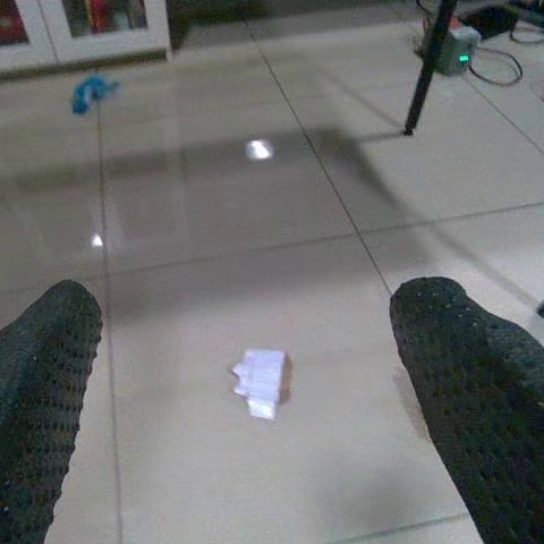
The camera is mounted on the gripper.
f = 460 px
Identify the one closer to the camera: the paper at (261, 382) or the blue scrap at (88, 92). paper
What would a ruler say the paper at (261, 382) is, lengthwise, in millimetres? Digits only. 114
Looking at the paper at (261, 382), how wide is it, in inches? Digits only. 3.0
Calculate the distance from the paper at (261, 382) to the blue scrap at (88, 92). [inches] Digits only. 39.3
